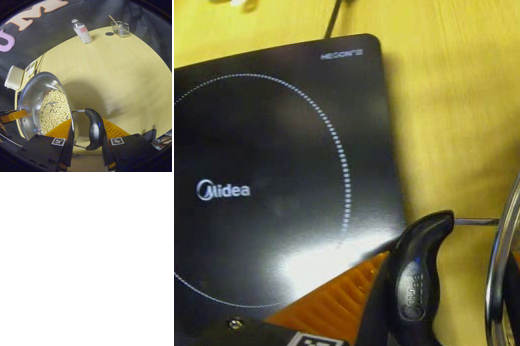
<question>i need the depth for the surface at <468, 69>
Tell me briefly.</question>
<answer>The surface at <468, 69> sits about 209 millimeters away.</answer>
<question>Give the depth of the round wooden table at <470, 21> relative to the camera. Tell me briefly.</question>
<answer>Roughly 213 millimeters.</answer>
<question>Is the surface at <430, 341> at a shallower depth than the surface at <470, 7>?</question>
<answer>yes</answer>
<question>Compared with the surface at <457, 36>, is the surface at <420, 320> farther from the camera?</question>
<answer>no</answer>
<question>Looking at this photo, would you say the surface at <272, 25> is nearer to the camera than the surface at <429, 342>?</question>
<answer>no</answer>
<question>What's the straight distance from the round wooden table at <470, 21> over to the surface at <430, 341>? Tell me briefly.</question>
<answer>About 249 millimeters apart.</answer>
